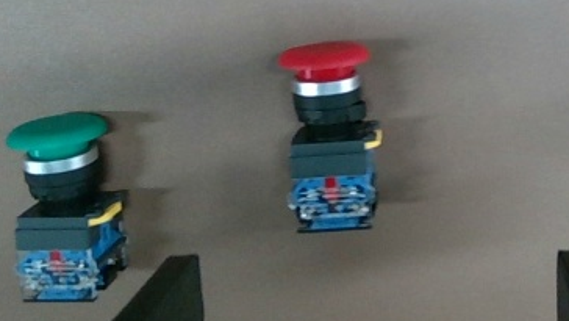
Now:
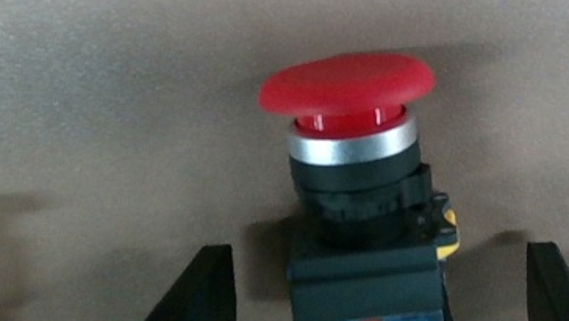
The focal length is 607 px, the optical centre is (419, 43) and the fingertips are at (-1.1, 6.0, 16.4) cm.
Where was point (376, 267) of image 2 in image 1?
[334, 150]
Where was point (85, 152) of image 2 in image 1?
[179, 91]
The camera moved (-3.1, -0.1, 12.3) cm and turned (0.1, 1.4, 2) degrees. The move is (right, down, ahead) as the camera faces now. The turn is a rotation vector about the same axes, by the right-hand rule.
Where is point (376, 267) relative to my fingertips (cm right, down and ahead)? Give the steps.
In image 1: (334, 150)
Lens distortion: small
Without the rotation = (334, 150) rotated by (-0.1, -1.4, -2) degrees = (323, 155)
Parallax in y = 155 - 267 = -112 px
Pixels from centre = 155 - 43 = 112 px
Depth = (focal length · move down - pixels from centre · move ahead) / parallax = (607 · (-0.1) - 112 · 12.3) / (-112) = (-60.7 - 1377.6) / (-112) = -1438.3 / (-112) = 12.8 cm
Right of the camera = (x - centre x) · depth / focal length = (376 - 419) · 12.8 / 607 = -0.9 cm
Down from the camera = (y - centre y) · depth / focal length = (267 - 43) · 12.8 / 607 = 4.7 cm
Offset = (right, down, depth) - fingertips = (-0.9, 4.7, 12.8) - (-1.1, 6.0, 16.4) = (0.2, -1.3, -3.6) cm
Would closing now pinch that exact spot? maybe
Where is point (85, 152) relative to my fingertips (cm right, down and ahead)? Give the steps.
In image 1: (179, 91)
Lens distortion: small
Without the rotation = (179, 91) rotated by (-0.1, -1.4, -2) degrees = (164, 101)
Parallax in x = 164 - 85 = 79 px
Pixels from centre = 164 - 419 = -255 px
Depth = (focal length · move right - pixels from centre · move ahead) / parallax = (607 · (-3.1) - (-255) · 12.3) / 79 = (-1881.7 - (-3136.5)) / 79 = 1254.8 / 79 = 15.9 cm
Right of the camera = (x - centre x) · depth / focal length = (85 - 419) · 15.9 / 607 = -8.7 cm
Down from the camera = (y - centre y) · depth / focal length = (152 - 43) · 15.9 / 607 = 2.9 cm
Offset = (right, down, depth) - fingertips = (-8.7, 2.9, 15.9) - (-1.1, 6.0, 16.4) = (-7.6, -3.1, -0.5) cm
Would closing now pinch that exact spot? no
